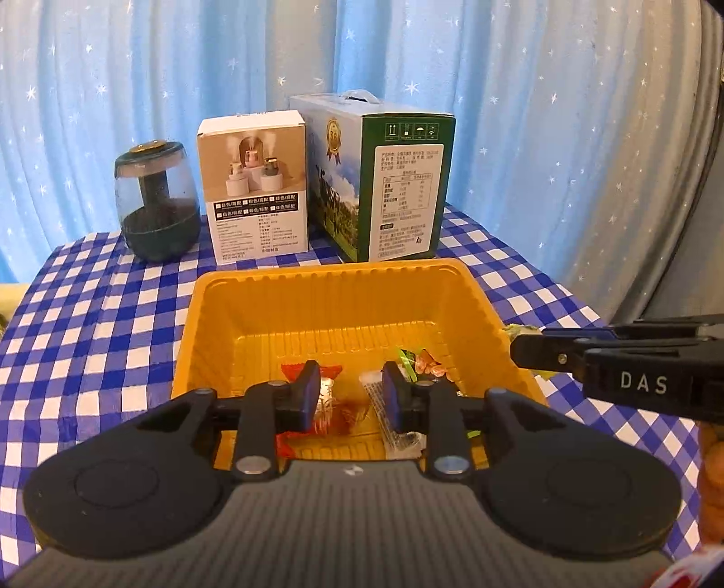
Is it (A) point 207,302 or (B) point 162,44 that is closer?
(A) point 207,302

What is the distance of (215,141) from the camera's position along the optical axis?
0.350 m

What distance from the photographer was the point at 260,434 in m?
0.071

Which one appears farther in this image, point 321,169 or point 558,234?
point 558,234

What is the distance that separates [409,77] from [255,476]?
2.228 ft

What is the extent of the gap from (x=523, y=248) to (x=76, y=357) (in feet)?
3.267

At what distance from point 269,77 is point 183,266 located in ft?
1.174

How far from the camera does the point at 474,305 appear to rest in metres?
0.307

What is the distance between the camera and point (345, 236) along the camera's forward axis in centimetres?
42.3

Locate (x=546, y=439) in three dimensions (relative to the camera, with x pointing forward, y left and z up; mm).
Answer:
(61, -44, -35)

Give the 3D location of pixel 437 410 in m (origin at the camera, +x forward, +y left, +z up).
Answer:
(0.084, -0.023, -0.033)

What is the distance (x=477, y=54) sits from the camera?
0.582 meters

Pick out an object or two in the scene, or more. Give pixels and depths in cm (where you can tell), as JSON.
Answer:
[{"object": "dark glass humidifier", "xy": [156, 203]}, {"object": "orange tray", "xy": [326, 271], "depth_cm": 32.1}, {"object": "white carton", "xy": [254, 190], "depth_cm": 40.0}, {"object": "taller green carton", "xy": [388, 180], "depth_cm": 36.7}, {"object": "dark red candy", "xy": [345, 414], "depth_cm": 25.6}]

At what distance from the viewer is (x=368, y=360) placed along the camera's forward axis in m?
0.321

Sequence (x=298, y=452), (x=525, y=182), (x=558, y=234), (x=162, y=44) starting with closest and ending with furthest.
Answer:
(x=298, y=452)
(x=162, y=44)
(x=525, y=182)
(x=558, y=234)

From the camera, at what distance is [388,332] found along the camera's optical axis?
0.351m

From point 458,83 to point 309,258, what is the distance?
0.541 meters

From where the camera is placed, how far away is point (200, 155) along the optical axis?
0.354m
